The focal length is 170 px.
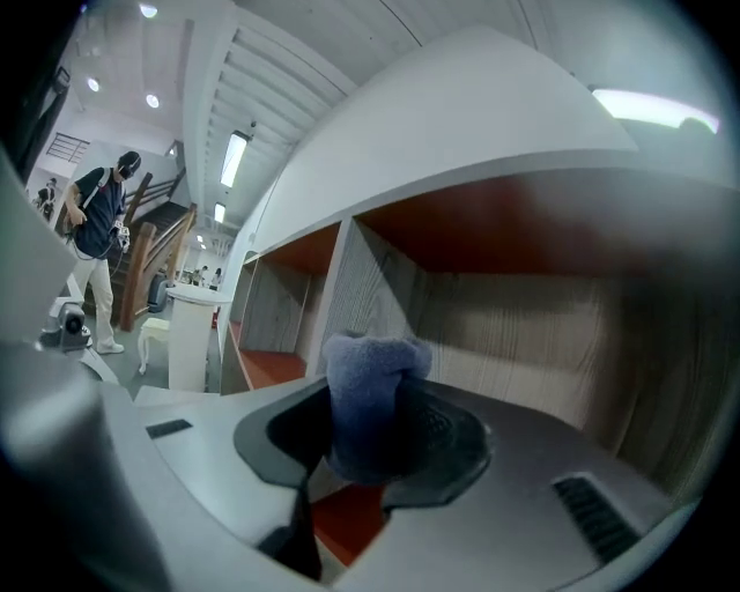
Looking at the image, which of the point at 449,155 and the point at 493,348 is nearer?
the point at 493,348

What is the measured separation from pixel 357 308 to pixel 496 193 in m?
0.113

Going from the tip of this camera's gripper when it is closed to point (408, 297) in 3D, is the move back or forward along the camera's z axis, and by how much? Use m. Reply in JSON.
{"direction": "forward", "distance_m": 0.080}

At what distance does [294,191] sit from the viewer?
846mm

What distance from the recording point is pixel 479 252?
0.420 feet

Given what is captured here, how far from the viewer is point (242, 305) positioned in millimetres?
555

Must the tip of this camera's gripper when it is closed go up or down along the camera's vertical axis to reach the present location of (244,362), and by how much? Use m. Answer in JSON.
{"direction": "down", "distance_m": 0.075}

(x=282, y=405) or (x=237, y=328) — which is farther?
(x=237, y=328)

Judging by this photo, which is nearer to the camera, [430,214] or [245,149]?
[430,214]

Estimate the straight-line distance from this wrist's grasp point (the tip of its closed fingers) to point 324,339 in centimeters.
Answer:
3.1

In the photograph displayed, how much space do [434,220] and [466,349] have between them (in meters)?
0.141

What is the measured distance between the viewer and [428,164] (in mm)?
269

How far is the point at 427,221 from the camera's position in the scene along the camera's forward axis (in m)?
0.106

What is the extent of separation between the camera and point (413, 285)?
19.3cm

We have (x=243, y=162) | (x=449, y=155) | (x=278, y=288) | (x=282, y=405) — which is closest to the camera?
(x=282, y=405)

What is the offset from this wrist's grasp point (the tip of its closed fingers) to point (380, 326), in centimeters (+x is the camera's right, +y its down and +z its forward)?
(1.9, -2.1, 4.8)

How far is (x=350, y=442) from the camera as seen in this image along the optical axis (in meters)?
0.079

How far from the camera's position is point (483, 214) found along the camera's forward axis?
83mm

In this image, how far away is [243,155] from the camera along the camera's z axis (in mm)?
1725

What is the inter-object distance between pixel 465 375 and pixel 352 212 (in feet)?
0.629

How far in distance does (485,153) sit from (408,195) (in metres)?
0.250

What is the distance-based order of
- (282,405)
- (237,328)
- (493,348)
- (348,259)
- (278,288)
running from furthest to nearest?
(237,328)
(278,288)
(493,348)
(348,259)
(282,405)

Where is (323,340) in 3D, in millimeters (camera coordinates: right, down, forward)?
(-30, 33, 111)

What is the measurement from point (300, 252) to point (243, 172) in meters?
3.148

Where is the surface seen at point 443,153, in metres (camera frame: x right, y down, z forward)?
(0.136, -0.249, 0.251)

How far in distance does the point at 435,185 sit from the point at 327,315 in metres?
0.099

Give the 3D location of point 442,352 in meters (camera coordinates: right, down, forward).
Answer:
(0.085, 0.069, 0.184)
